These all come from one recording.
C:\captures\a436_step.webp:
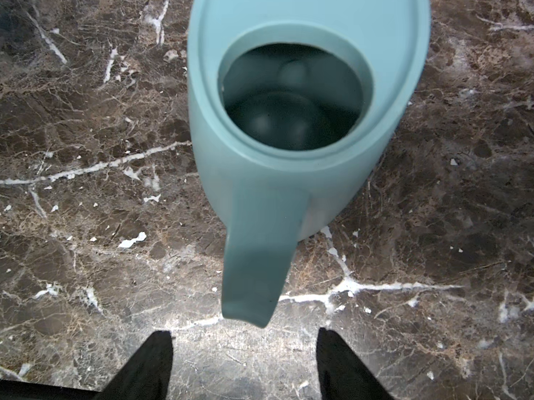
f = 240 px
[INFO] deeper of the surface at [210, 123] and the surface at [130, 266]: surface at [130, 266]
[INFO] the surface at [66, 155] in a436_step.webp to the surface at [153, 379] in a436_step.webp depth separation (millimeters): 171
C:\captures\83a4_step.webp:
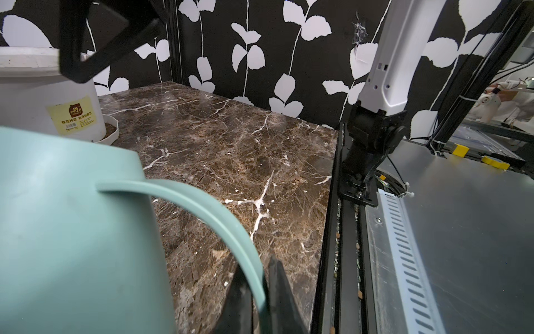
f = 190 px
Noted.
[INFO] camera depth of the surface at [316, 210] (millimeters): 327
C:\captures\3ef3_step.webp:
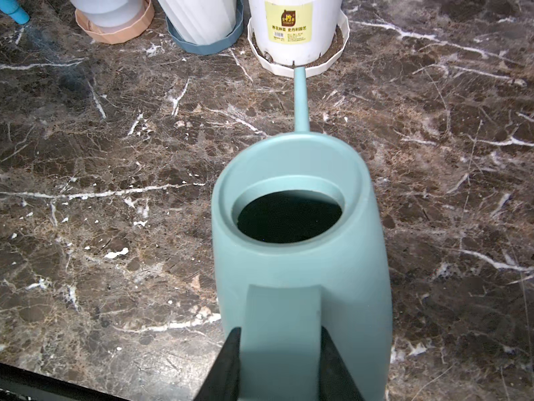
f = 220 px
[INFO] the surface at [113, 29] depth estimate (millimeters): 406
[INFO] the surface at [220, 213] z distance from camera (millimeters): 86
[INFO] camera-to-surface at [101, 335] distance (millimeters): 269
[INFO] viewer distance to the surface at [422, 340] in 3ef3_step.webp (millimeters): 241
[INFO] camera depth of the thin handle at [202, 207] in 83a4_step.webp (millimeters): 71
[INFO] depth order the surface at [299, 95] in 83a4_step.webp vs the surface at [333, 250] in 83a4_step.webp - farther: surface at [299, 95] in 83a4_step.webp
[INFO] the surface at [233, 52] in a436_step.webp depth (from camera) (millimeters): 84
